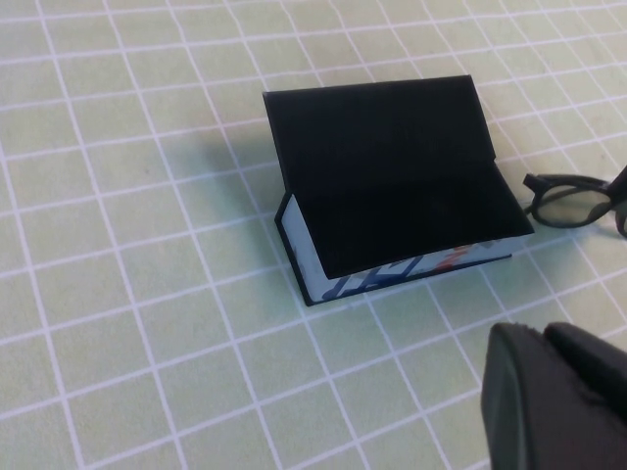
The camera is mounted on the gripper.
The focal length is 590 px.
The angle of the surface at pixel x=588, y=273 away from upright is 90 degrees.
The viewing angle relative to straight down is 34 degrees.
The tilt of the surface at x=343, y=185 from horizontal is 16 degrees.
